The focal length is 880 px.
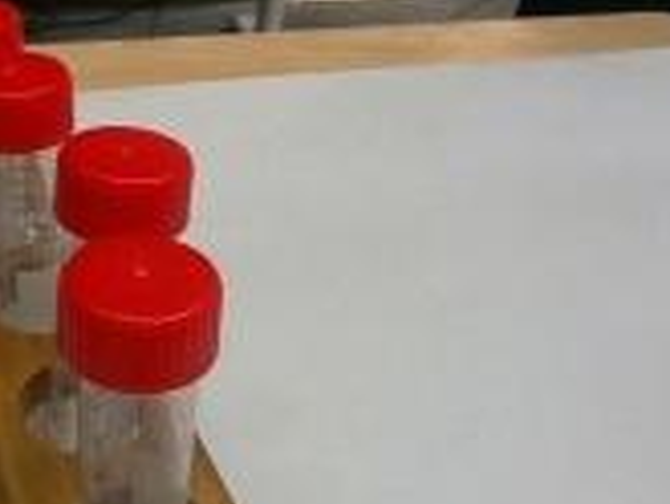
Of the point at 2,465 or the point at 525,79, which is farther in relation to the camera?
the point at 525,79

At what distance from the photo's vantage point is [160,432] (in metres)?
0.114

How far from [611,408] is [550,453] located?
0.121 feet

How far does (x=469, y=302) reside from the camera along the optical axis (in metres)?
0.348

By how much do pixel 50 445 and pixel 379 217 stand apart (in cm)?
25.4

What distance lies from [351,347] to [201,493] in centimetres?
17.3

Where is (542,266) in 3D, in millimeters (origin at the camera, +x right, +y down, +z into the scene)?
(83, 6, 381)

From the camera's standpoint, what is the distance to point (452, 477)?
274 mm

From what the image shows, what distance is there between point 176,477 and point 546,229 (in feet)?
1.011

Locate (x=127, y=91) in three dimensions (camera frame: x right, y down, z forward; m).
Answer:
(-0.103, -0.080, 0.431)

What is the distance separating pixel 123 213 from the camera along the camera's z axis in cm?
12.5

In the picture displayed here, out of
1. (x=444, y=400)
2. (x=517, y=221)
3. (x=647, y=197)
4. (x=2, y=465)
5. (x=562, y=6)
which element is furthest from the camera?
(x=562, y=6)

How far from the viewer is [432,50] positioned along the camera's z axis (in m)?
0.604

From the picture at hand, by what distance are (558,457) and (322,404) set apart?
0.076 meters

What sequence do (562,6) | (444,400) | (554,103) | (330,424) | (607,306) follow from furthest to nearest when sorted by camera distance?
1. (562,6)
2. (554,103)
3. (607,306)
4. (444,400)
5. (330,424)

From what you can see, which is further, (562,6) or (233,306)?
(562,6)

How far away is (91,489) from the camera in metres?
0.121

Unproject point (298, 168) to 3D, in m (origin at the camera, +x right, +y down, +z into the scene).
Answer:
(-0.018, -0.038, 0.404)

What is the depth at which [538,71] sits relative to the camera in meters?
0.557

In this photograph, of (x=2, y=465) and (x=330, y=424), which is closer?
(x=2, y=465)

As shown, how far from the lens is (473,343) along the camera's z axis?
12.95 inches

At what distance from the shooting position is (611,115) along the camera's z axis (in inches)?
20.54

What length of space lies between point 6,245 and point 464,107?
0.368 m
